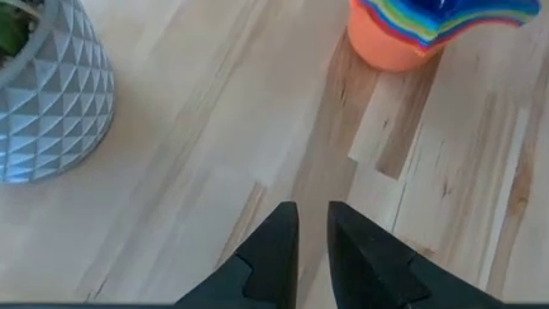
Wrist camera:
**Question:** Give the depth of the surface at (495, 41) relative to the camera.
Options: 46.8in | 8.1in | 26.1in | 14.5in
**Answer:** 14.5in

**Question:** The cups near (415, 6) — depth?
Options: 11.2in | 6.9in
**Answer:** 11.2in

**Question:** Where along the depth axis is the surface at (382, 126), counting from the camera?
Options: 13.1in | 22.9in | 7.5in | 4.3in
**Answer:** 13.1in

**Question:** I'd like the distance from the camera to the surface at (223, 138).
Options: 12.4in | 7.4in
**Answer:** 12.4in

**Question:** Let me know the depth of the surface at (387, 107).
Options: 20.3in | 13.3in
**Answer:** 13.3in

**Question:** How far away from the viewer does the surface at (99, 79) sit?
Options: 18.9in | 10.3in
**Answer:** 10.3in

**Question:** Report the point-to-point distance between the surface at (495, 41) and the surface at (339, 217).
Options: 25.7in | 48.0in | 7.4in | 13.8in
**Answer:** 13.8in

